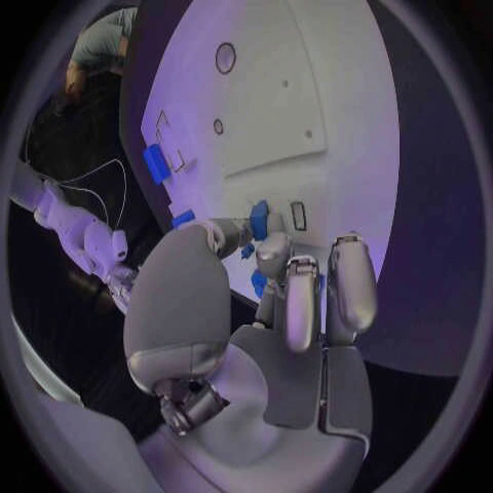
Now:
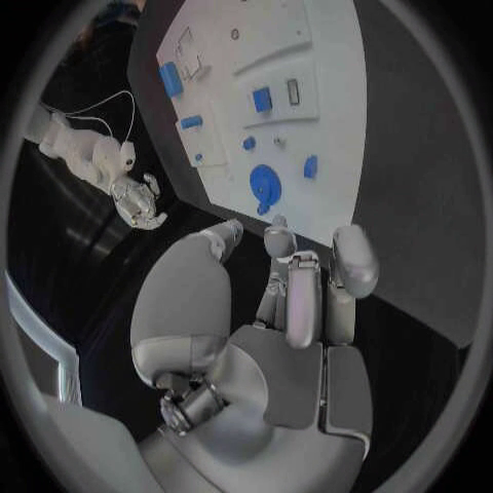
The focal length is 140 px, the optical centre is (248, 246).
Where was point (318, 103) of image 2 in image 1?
[329, 227]
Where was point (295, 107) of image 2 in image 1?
[300, 232]
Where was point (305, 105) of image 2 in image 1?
[312, 233]
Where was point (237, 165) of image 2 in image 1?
[238, 263]
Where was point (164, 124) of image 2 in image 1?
[159, 205]
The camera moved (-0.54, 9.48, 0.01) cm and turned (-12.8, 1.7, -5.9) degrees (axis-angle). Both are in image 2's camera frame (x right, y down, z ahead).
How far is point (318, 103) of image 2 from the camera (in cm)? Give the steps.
Same point in image 1: (329, 227)
Lens distortion: too large to triangulate
Depth by eye ≈ 11.0 cm
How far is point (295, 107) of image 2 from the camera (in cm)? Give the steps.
Same point in image 1: (300, 232)
Lens distortion: too large to triangulate
Depth by eye ≈ 12.5 cm
